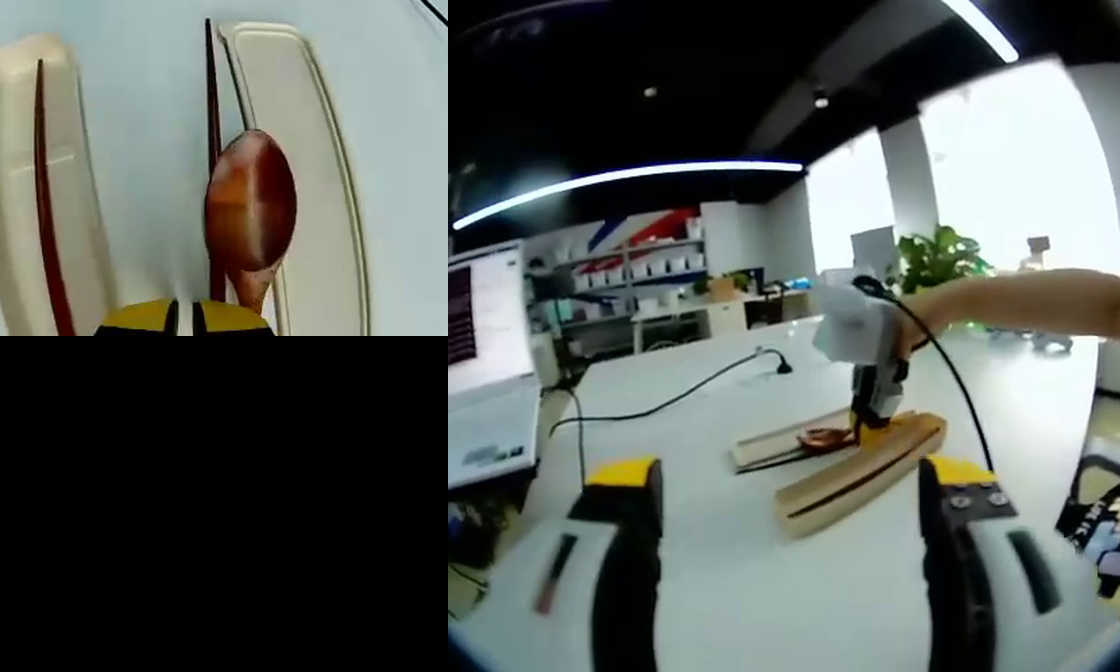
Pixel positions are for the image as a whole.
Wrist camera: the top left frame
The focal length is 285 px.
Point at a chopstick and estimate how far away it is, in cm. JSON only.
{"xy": [211, 105], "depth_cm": 14.4}
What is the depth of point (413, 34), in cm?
18.2
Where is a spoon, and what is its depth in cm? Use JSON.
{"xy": [248, 207], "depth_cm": 11.1}
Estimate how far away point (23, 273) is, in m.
0.12
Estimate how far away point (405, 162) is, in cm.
14.6
